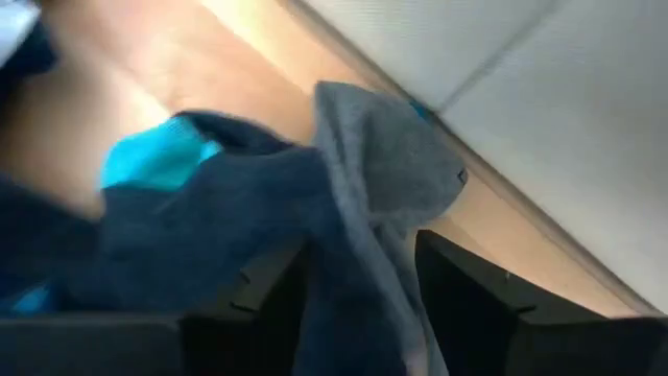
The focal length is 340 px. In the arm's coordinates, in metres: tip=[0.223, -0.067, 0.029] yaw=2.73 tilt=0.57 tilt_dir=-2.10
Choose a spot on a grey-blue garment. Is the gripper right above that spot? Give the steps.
Grey-blue garment: pixel (355, 209)
Spot straight below the gripper: (361, 246)
Error right in the image ~ -0.002 m
Error up in the image ~ 0.012 m
Image right, in the arm's axes = (cos(yaw), sin(yaw)) = (cos(2.73), sin(2.73)) = (-0.916, 0.400)
Image up, in the arm's axes = (-sin(yaw), cos(yaw)) = (-0.400, -0.916)
Move = error right * image right + error up * image up = -0.002 * (-0.916, 0.400) + 0.012 * (-0.400, -0.916) = (-0.003, -0.012) m
Goal = tip + move = (0.223, -0.067) + (-0.003, -0.012) = (0.220, -0.079) m
Distance to move = sqrt((-0.003)**2 + (-0.012)**2) = 0.012 m
Lined up (within 0.02 m)? 0.012 < 0.02, so yes
